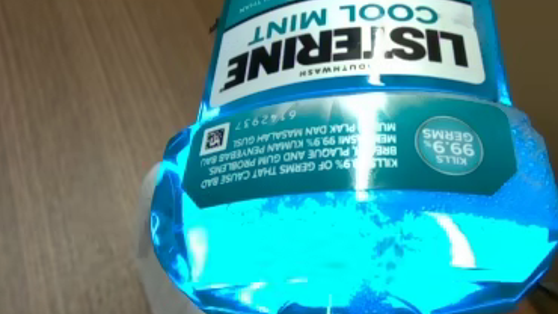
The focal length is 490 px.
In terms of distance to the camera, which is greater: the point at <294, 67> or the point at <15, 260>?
the point at <15, 260>

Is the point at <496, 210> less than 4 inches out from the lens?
yes

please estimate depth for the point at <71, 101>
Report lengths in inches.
10.7 inches

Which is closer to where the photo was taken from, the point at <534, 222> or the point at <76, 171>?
the point at <534, 222>

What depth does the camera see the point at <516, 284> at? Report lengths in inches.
2.8 inches

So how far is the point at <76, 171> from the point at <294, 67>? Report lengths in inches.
7.5 inches

